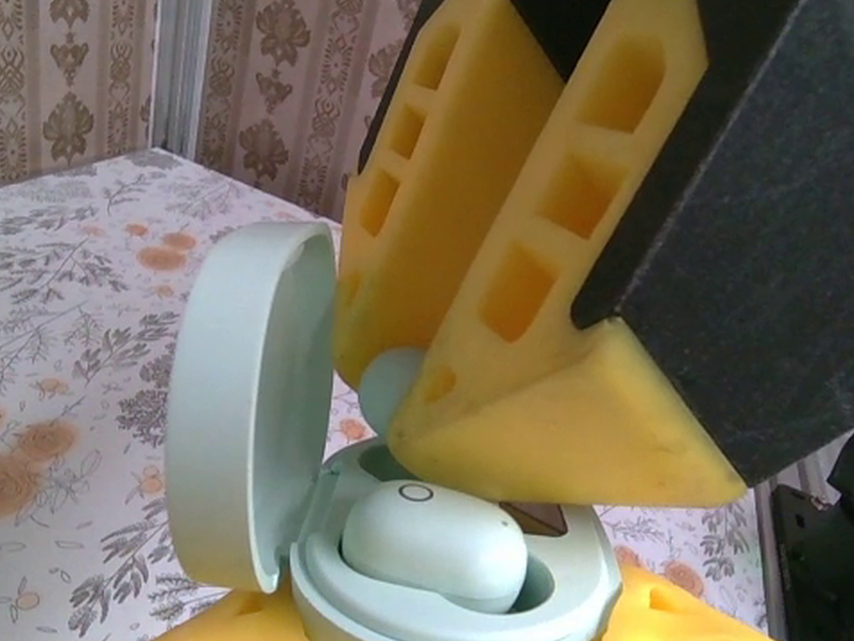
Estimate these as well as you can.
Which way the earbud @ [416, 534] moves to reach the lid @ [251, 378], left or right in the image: left.
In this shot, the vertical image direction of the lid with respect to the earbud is up.
